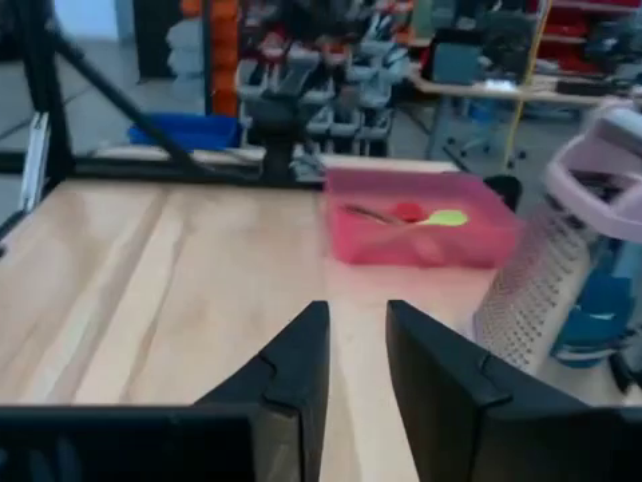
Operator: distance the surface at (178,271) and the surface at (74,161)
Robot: 1 ft
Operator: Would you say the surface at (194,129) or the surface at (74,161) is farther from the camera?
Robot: the surface at (194,129)
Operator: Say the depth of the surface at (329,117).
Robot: 8 ft
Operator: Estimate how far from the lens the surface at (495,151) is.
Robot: 11 ft
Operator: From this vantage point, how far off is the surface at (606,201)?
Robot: 1 ft
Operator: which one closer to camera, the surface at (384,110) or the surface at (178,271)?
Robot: the surface at (178,271)
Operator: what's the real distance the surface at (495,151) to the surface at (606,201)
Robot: 11 ft
